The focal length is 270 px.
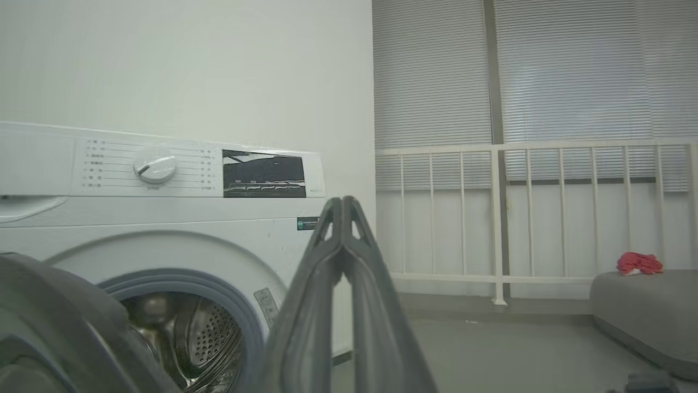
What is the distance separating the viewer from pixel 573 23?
131.5cm

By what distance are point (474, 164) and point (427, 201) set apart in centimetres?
33.6

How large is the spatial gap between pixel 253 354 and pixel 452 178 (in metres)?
1.365

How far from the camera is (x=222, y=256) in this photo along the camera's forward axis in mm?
451

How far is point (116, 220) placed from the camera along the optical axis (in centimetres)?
36.7

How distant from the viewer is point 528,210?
1423 millimetres

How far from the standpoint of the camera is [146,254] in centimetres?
39.5

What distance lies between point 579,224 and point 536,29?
1049 millimetres

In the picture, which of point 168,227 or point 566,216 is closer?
point 168,227

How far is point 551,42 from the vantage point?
4.432 ft

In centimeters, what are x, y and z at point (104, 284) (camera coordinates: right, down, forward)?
(-34.6, 13.7, 37.1)

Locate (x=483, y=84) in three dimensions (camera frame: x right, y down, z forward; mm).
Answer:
(751, -569, 1452)

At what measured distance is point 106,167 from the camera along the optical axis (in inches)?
14.47

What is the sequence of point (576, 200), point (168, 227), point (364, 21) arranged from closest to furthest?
point (168, 227) < point (364, 21) < point (576, 200)

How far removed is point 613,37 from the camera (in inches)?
49.96

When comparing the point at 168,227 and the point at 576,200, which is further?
the point at 576,200

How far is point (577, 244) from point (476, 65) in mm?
1088

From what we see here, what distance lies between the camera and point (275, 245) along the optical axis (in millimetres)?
487

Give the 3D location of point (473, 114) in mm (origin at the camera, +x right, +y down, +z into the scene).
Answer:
(702, -409, 1476)

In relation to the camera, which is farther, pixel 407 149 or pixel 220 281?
pixel 407 149

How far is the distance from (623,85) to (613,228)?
28.43 inches

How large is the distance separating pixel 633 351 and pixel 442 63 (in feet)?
5.100

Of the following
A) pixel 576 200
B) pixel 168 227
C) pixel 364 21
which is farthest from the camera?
pixel 576 200
